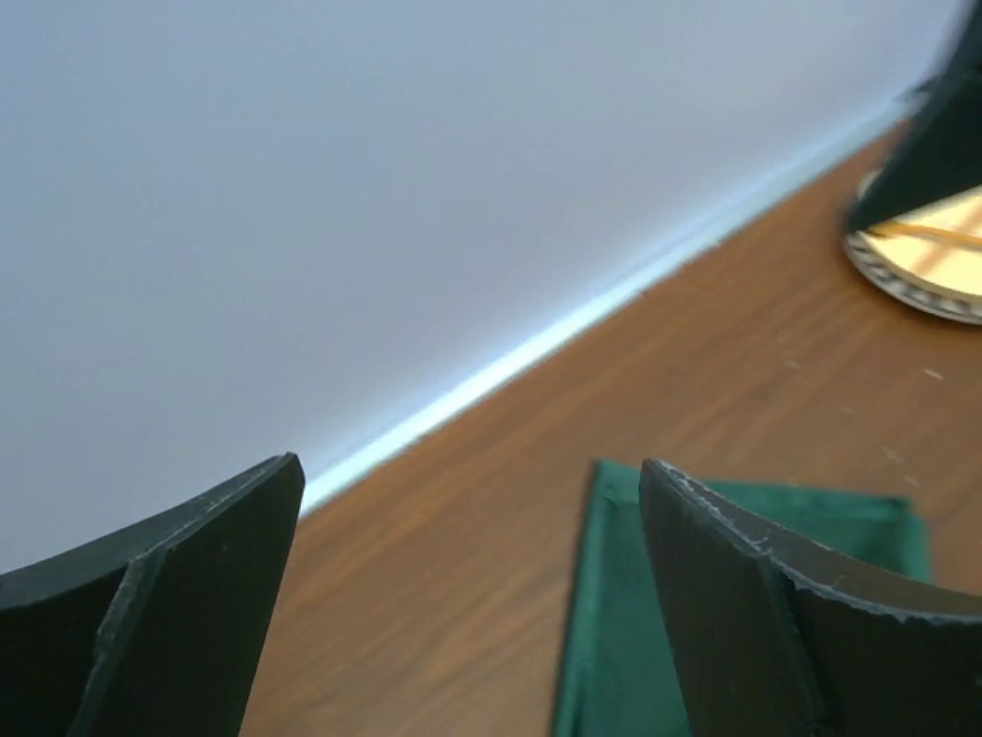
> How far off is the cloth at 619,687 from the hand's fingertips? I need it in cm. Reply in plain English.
Looks like 31.1 cm.
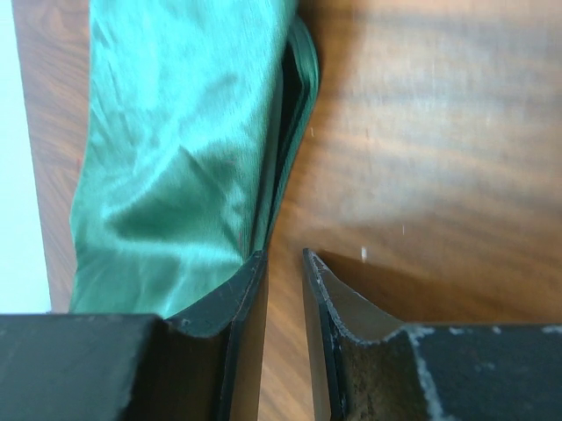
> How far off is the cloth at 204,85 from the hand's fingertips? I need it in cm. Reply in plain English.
Looks like 9.9 cm.
